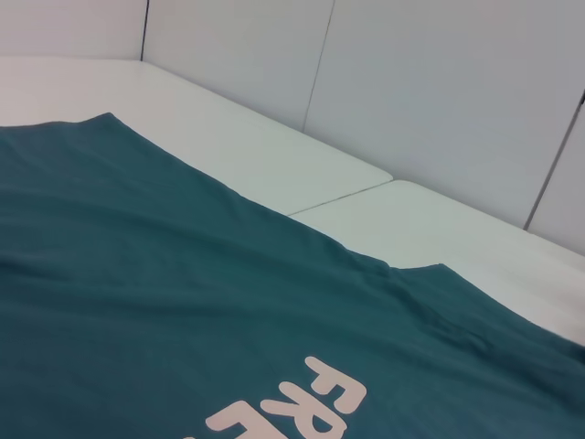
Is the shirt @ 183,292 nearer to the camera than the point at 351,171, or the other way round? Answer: the shirt @ 183,292
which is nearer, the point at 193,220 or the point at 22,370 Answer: the point at 22,370
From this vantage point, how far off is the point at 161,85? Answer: approximately 955 mm
